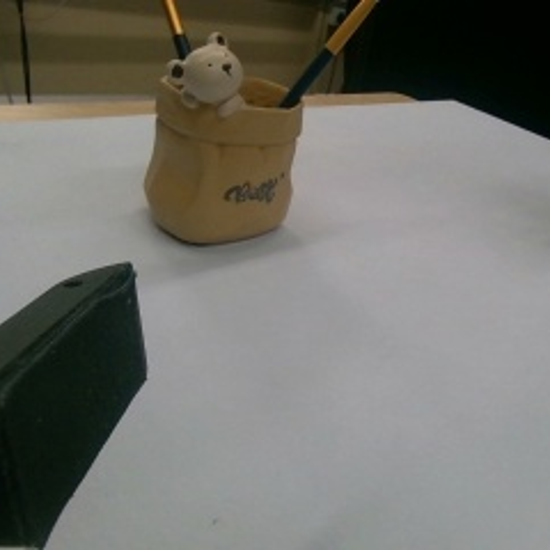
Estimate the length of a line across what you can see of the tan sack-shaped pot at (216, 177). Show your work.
True span ≈ 7.3 cm
Edge pixels: (153, 151), (290, 170)
Apparent span = √((290 − 153)² + (170 − 151)²) = 138 px
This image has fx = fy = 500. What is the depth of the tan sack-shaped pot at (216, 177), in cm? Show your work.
Distance = focal length × true span ÷ apparent span = 500 × 7.3 ÷ 138 = 26.4 cm
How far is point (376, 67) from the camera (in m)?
1.560
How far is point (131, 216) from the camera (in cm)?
28.7
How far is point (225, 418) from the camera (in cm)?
18.3
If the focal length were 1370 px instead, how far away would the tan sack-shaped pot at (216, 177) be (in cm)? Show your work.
Distance = focal length × true span ÷ apparent span = 1370 × 7.3 ÷ 138 = 72.5 cm
